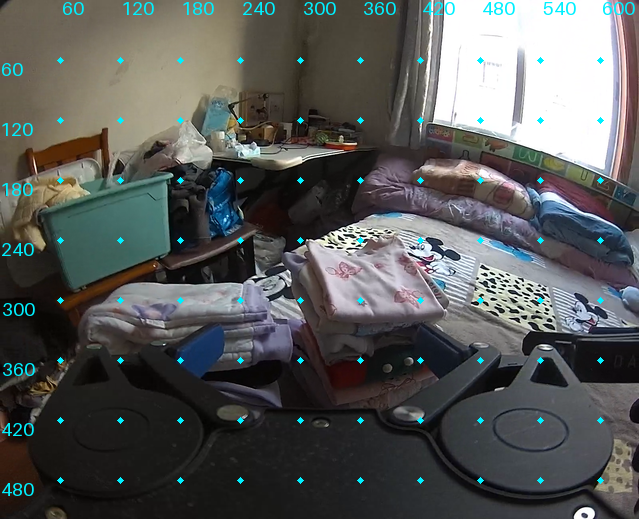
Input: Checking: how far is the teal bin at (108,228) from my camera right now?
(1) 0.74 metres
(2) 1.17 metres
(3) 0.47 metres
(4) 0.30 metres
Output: (1) 0.74 metres
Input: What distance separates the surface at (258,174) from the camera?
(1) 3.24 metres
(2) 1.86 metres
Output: (2) 1.86 metres
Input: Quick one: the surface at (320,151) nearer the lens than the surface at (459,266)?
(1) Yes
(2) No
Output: (2) No
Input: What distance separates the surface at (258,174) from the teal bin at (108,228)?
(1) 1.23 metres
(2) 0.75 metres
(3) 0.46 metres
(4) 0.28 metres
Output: (1) 1.23 metres
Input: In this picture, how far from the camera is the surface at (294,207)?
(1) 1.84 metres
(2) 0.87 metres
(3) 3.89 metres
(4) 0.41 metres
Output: (1) 1.84 metres
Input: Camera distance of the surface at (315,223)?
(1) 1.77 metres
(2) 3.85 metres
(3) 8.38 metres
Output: (1) 1.77 metres
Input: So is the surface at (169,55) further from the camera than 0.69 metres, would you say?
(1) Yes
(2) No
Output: (1) Yes
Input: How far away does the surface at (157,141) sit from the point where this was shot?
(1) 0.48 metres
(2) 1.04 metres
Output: (2) 1.04 metres
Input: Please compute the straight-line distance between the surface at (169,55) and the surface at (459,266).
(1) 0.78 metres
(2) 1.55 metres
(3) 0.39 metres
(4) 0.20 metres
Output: (2) 1.55 metres
